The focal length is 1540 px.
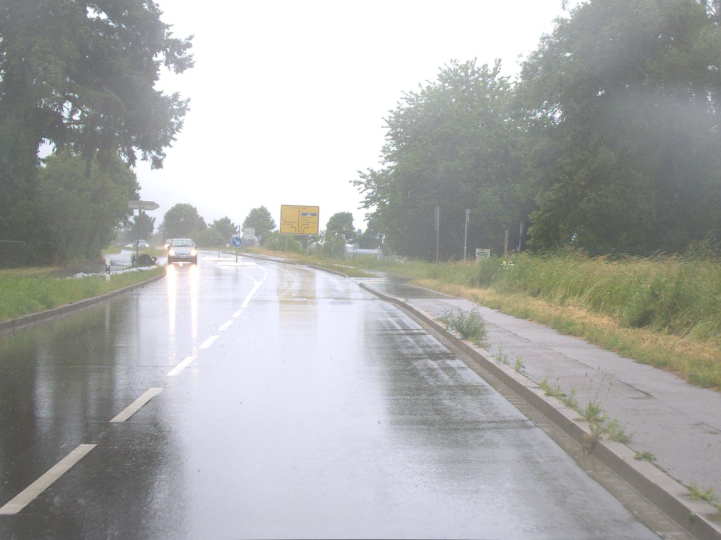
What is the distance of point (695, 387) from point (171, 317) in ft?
154

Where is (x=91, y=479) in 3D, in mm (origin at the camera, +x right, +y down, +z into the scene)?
(-1714, 1327, 9851)

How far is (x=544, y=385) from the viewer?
616 inches

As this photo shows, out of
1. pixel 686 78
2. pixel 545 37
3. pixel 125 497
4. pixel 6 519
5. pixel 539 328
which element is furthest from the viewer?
pixel 545 37

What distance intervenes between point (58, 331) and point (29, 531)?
2357cm

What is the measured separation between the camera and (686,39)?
6707 cm

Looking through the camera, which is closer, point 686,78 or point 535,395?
point 535,395

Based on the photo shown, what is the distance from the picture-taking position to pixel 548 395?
46.9 ft

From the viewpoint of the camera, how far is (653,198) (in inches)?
2641

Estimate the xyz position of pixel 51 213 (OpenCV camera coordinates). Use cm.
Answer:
(-1242, -226, 6197)

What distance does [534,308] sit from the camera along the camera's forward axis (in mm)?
30798

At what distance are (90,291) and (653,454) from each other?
89.3 ft

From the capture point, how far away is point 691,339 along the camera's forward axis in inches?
827

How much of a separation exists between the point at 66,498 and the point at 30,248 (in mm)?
50683

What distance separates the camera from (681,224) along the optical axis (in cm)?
7379

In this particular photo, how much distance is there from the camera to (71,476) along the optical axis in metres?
10.1

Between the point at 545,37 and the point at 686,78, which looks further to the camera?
the point at 545,37

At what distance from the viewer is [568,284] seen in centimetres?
3267

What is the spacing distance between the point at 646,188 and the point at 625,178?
4.31 feet

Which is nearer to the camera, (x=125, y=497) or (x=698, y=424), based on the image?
(x=125, y=497)

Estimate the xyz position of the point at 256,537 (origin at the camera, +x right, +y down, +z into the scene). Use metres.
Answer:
(-0.54, 1.39, 8.07)

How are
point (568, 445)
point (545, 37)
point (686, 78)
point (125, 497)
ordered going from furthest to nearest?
point (545, 37)
point (686, 78)
point (568, 445)
point (125, 497)

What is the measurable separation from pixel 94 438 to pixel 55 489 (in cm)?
249
